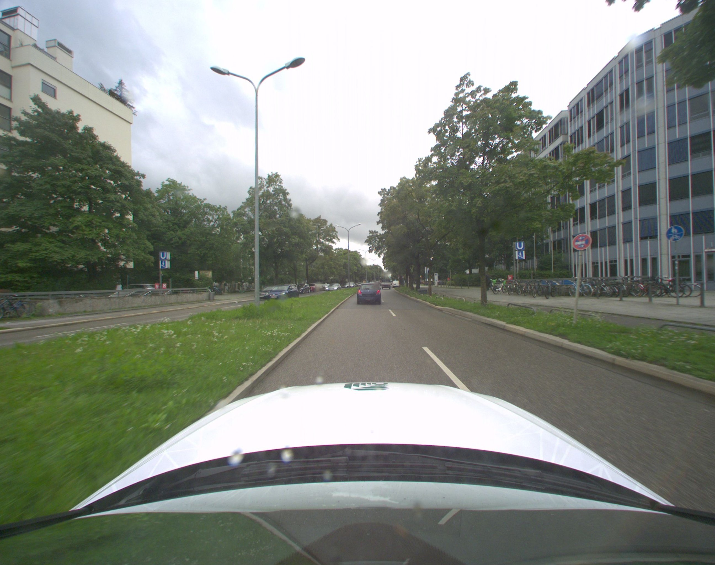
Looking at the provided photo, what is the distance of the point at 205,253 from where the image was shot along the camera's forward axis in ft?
117

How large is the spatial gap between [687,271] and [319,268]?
59718mm

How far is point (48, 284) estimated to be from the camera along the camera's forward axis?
18924mm

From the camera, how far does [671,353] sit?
452cm

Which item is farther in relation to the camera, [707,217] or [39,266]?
[707,217]

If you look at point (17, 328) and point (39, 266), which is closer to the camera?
point (17, 328)

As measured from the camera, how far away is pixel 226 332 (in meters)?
7.09

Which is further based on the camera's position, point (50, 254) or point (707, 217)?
point (707, 217)

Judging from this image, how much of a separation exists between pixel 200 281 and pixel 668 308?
1580 inches

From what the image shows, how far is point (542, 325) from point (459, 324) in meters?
2.68

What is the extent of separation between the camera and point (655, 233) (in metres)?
23.7

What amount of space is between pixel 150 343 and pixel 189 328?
4.01 ft

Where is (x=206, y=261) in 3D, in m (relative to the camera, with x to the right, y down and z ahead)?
(-22.30, -2.75, 38.26)

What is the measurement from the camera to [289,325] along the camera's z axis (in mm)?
8101

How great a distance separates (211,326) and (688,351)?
34.7 feet

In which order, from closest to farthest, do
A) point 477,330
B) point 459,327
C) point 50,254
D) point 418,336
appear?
point 418,336
point 477,330
point 459,327
point 50,254

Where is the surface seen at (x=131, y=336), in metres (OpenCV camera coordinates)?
(-5.36, 1.29, 6.22)

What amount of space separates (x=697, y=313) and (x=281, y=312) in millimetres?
14071

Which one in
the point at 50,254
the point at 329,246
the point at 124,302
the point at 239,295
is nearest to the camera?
the point at 124,302

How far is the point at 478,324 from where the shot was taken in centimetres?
1034

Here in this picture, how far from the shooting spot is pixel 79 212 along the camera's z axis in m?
20.4

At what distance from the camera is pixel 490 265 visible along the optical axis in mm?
43993

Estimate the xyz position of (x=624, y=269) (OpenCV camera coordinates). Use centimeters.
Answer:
(2558, -106, 2611)
